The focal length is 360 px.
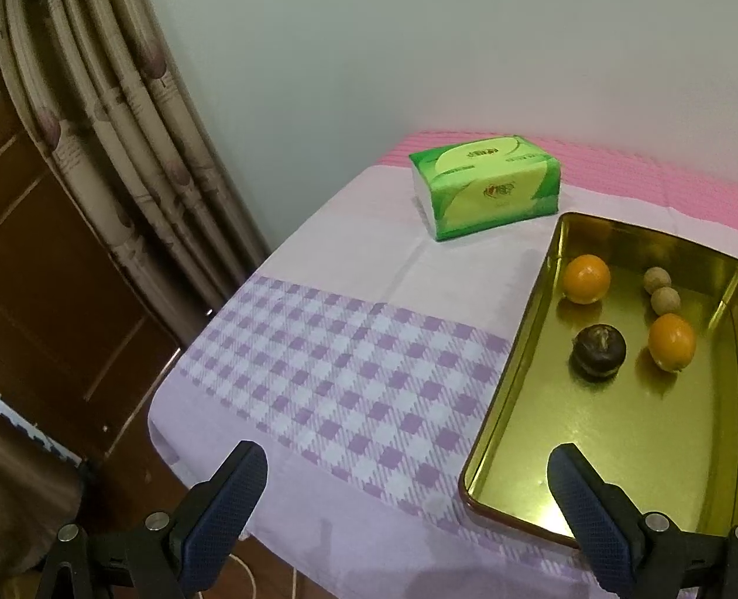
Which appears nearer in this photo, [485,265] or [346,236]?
[485,265]

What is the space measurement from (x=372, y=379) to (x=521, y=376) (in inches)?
4.05

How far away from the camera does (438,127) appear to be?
22.40 inches

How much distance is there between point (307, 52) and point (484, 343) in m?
0.643

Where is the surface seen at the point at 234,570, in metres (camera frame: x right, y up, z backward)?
(-0.339, -0.616, -0.627)

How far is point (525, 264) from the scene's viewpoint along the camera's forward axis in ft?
0.942

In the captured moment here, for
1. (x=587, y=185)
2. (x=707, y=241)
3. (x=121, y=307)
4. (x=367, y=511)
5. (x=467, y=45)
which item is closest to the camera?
(x=367, y=511)

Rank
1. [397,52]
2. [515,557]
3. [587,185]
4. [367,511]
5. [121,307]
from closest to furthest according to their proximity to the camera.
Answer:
1. [515,557]
2. [367,511]
3. [587,185]
4. [397,52]
5. [121,307]

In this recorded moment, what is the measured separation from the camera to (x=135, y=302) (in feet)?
3.171

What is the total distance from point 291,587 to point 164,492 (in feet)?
1.629

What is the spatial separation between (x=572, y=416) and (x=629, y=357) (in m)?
0.066

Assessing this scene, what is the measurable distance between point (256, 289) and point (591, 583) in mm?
381

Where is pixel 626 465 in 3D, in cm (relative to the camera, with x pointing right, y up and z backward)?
(14.8, -9.3, -15.3)

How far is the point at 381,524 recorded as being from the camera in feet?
0.585

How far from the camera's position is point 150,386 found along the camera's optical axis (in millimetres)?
1087

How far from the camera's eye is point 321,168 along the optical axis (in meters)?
0.796

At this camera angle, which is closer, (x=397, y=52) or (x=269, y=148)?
(x=397, y=52)

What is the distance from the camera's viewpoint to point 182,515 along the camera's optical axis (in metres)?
0.066

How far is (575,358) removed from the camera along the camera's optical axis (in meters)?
0.213

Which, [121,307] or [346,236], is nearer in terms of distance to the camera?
[346,236]

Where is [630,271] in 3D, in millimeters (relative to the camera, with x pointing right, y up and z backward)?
(219, 31, -247)

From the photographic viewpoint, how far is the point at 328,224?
0.423 meters

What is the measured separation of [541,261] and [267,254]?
1036 millimetres
